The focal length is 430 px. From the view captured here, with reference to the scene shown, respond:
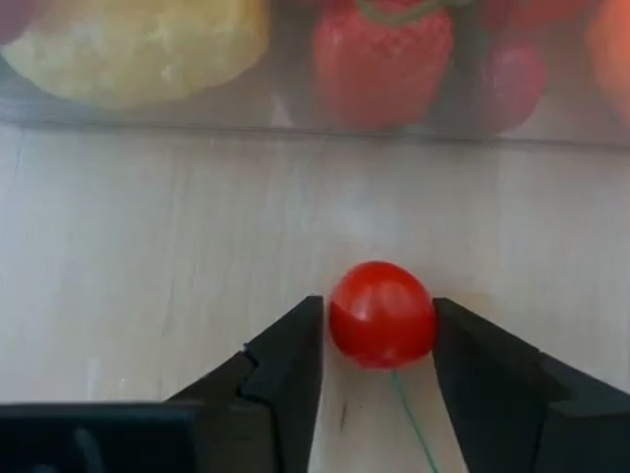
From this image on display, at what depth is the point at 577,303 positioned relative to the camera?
0.118m

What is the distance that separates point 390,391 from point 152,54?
96 mm

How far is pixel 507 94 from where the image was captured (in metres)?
0.102

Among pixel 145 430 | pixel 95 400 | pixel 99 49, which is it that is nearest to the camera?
pixel 145 430

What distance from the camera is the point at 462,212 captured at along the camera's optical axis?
11.7cm

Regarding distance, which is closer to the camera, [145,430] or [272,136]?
[145,430]

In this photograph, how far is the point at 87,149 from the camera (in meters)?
0.112

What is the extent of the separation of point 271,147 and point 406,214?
0.041m

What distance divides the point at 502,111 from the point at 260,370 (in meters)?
0.087

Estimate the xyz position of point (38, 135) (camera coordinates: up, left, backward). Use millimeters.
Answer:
(26, 70, -112)

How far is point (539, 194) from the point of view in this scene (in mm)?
119

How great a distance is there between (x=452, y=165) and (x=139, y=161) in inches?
3.29

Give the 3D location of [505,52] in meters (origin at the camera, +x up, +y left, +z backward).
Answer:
(0.043, -0.044, -0.096)

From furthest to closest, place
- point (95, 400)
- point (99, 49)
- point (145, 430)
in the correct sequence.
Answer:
1. point (95, 400)
2. point (99, 49)
3. point (145, 430)

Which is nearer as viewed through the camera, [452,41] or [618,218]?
[452,41]

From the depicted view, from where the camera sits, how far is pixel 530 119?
0.119 m

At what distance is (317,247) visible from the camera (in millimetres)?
114

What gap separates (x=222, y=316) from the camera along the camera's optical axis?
11.1 centimetres

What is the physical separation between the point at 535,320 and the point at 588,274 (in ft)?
0.069

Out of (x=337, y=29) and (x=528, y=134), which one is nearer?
(x=337, y=29)

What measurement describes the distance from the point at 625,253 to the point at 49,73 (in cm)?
15.0

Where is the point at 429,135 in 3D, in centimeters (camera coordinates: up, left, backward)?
(2.8, -3.2, -11.7)

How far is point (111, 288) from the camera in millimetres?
110
